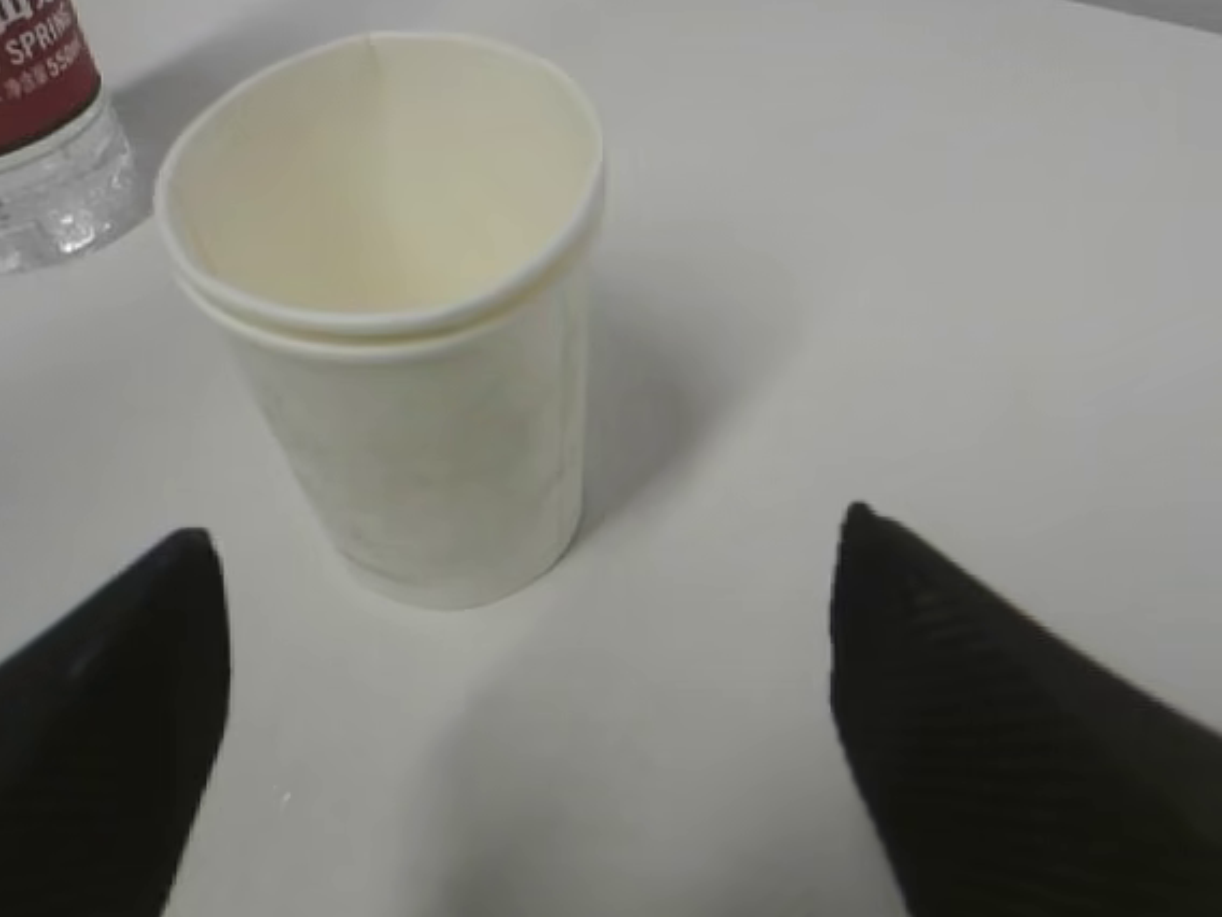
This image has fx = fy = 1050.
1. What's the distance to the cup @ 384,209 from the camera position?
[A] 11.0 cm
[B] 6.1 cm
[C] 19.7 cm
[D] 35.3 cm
[C]
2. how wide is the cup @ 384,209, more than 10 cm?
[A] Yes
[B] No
[B]
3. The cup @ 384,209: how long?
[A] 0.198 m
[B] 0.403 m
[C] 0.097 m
[C]
